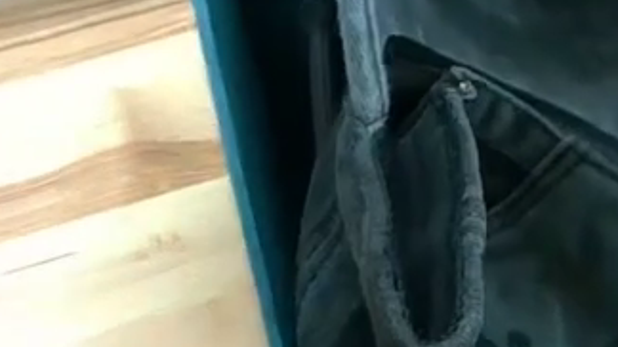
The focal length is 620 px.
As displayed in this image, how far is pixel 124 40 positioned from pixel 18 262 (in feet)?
0.30

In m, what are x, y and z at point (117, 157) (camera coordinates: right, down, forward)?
(-0.072, -0.006, 0.243)

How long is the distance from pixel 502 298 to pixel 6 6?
0.692ft

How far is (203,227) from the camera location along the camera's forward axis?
241 mm

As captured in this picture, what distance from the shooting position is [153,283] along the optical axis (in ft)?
0.78

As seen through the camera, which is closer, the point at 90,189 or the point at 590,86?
the point at 590,86

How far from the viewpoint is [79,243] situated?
0.785 feet

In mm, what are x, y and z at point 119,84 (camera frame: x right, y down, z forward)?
(-71, -33, 246)

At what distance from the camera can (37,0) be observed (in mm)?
249

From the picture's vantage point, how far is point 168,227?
0.24 m

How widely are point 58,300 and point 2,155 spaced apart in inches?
2.27

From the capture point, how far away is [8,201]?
0.24m

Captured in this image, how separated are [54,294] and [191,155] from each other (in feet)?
0.24

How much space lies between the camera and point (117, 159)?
24.3 cm

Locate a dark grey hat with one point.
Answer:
(594, 321)

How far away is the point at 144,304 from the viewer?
0.24m
